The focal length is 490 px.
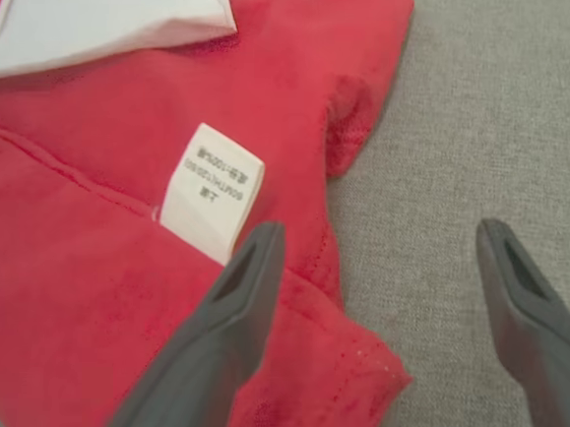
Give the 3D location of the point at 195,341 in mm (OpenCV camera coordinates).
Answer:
(-14, 20, 81)

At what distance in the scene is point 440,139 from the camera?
0.182m

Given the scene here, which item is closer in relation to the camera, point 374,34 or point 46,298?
point 46,298

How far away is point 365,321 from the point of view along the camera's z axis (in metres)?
0.147

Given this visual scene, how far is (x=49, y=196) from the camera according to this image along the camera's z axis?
187mm

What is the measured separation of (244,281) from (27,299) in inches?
3.85

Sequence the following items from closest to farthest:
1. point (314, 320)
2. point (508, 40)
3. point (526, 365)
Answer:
point (526, 365) < point (314, 320) < point (508, 40)

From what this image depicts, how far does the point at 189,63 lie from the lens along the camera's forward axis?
0.722 ft

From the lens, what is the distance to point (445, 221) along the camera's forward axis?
16.0 cm

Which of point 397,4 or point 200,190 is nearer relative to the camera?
point 200,190

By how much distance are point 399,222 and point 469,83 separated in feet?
0.262

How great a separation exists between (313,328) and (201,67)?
0.447 ft

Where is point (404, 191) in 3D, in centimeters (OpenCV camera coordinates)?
(4.3, -0.8, 17.1)

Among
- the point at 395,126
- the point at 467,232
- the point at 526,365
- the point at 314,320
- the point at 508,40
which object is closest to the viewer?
the point at 526,365

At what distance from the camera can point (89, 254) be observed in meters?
0.163

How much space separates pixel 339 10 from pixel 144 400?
19.7cm

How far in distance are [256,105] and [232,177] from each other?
0.063 meters

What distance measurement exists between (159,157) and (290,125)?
5.2cm

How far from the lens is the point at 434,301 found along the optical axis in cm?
14.5

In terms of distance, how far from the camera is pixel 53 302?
15.8cm

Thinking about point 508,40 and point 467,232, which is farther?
point 508,40

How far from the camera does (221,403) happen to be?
3.09 inches

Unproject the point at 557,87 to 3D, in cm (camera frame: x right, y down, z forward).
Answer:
(11.5, -5.5, 18.7)
